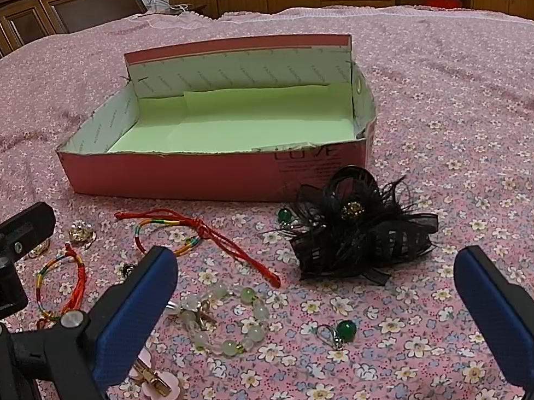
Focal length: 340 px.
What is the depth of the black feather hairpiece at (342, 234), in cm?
18.3
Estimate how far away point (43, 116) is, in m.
0.42
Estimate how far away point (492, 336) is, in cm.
7.4
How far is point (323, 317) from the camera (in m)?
0.16
